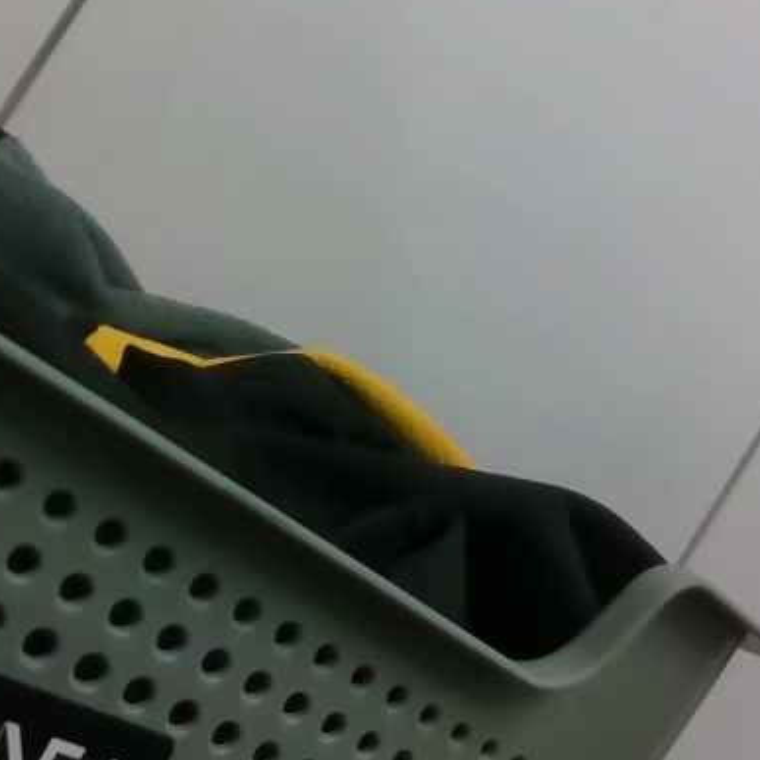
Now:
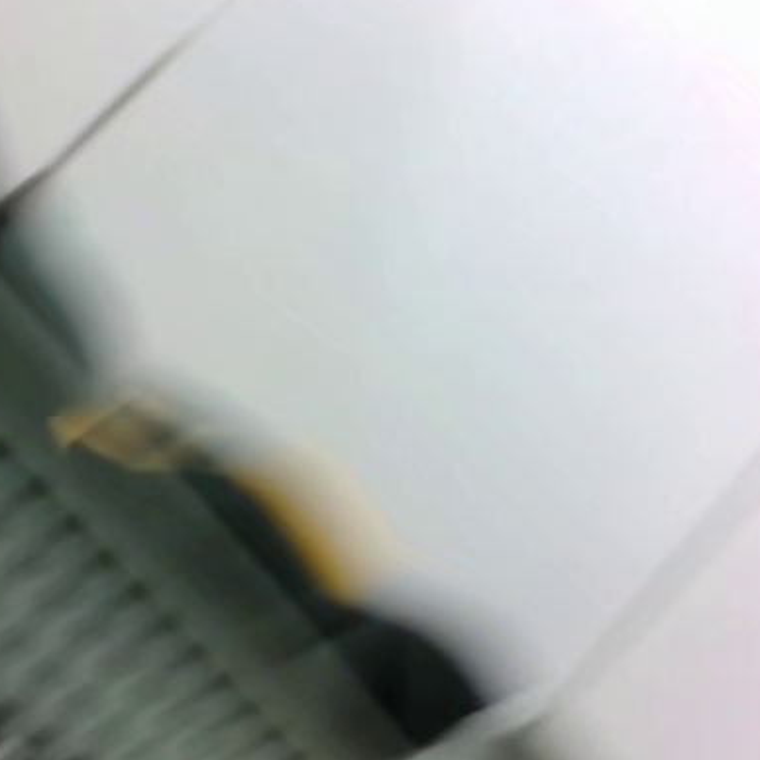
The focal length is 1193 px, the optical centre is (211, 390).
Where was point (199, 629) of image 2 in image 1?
[241, 595]
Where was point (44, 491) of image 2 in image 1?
[26, 474]
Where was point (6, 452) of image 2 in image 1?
out of view
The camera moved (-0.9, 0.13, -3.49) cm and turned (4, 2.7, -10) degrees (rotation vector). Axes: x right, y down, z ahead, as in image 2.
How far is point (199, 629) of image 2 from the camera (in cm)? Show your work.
In image 1: (241, 595)
Lens distortion: small
Corrected for the turn = (241, 595) rotated by (-4, -2.7, 10) degrees = (141, 679)
Shift in x = 141 − 199 = -58 px
Pixels from centre = 141 − 211 = -70 px
Depth = (focal length × move right − pixels from centre × move ahead) ÷ shift = (1193 × (-0.9) − (-70) × (-3.49)) ÷ (-58) = (-1073.7 − 244.3) ÷ (-58) = -1318 ÷ (-58) = 22.7 cm
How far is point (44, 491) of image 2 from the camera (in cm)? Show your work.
In image 1: (26, 474)
Lens distortion: small
Corrected for the turn = (26, 474) rotated by (-4, -2.7, 10) degrees = (-52, 520)
Shift in x = -52 − 44 = -96 px
Pixels from centre = -52 − 211 = -263 px
Depth = (focal length × move right − pixels from centre × move ahead) ÷ shift = (1193 × (-0.9) − (-263) × (-3.49)) ÷ (-96) = (-1073.7 − 917.87) ÷ (-96) = -1991.57 ÷ (-96) = 20.7 cm
